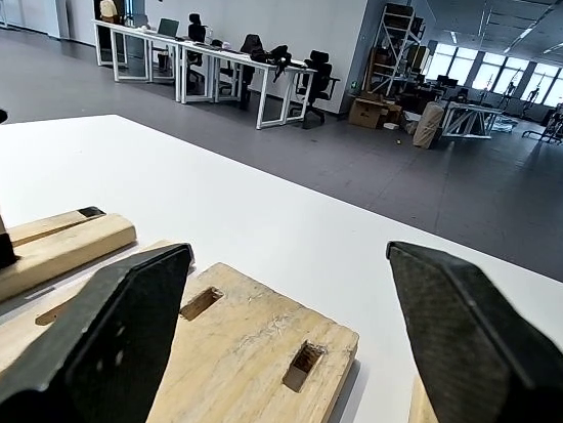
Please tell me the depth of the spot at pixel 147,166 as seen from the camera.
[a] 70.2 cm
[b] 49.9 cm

[b]

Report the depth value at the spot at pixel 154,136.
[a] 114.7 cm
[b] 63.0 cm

[b]

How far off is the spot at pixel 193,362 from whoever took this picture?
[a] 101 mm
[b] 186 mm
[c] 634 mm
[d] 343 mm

[b]

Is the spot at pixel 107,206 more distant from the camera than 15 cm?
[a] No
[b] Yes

[b]

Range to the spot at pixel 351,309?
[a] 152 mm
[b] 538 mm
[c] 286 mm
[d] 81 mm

[c]

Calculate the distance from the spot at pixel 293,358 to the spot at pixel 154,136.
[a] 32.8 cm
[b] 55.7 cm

[b]

